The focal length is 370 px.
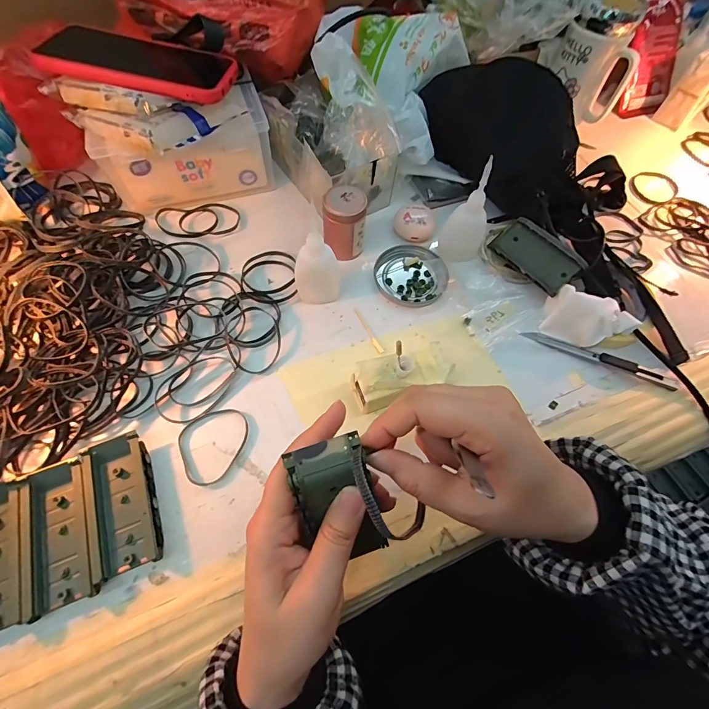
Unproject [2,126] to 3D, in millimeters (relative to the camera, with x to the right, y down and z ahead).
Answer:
(-338, -219, 351)

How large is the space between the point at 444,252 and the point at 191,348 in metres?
0.29

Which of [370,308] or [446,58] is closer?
[370,308]

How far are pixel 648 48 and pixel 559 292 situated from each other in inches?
19.26

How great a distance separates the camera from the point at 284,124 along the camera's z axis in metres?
0.41

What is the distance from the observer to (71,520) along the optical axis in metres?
0.27

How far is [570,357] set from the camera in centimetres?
36.4

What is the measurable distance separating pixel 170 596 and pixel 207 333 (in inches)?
8.56

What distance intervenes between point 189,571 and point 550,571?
9.71 inches

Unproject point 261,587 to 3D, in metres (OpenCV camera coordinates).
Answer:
(-0.047, 0.119, 0.187)

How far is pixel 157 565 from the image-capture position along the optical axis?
27.2 cm

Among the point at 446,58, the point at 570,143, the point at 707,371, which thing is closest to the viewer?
the point at 707,371

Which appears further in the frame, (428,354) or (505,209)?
(505,209)

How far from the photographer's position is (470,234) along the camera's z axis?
394 mm

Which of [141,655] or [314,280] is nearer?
[141,655]

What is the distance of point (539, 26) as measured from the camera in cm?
42.6

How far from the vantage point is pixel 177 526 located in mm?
284

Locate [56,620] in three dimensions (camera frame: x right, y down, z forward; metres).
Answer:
(-0.205, 0.183, 0.252)

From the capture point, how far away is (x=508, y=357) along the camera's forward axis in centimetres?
35.8

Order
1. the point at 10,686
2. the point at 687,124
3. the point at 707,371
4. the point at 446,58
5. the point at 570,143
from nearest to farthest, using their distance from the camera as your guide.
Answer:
1. the point at 10,686
2. the point at 707,371
3. the point at 570,143
4. the point at 446,58
5. the point at 687,124

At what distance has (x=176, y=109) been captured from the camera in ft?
1.13

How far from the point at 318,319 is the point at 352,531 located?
222 millimetres

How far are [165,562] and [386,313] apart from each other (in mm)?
283
